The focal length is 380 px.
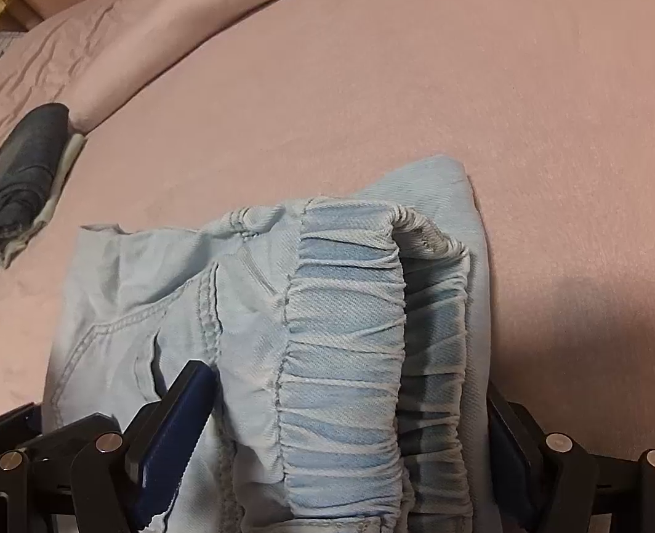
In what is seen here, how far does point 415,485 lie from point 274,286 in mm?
63

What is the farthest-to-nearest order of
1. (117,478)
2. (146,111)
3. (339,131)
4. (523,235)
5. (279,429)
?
(146,111)
(339,131)
(523,235)
(279,429)
(117,478)

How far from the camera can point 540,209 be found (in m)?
0.114

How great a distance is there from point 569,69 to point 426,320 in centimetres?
14.0

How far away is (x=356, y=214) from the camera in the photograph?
9.2cm

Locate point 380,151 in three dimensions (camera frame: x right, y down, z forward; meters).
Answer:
(0.024, -0.052, 0.165)

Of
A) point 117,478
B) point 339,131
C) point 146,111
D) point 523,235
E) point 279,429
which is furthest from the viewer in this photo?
point 146,111

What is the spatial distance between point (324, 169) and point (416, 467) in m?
0.137

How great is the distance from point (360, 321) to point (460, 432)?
0.127ft

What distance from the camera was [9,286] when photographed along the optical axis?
0.434 m

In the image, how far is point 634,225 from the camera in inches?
3.66

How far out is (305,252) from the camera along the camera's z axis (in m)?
0.096

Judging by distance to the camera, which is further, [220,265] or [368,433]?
[220,265]

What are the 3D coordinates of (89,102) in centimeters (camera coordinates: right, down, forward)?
(-37.7, -25.7, 47.3)

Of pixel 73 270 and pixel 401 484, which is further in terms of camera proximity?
pixel 73 270

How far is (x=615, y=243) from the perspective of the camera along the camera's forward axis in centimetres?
9.5

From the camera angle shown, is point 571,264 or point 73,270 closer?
point 571,264

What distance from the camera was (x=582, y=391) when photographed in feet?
0.273

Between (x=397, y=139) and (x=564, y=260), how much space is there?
0.305 ft

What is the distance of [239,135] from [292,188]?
0.279 feet

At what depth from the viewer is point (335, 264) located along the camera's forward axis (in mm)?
91

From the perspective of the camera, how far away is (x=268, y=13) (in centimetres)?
34.5

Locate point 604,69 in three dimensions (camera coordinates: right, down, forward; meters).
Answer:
(0.126, -0.090, 0.122)
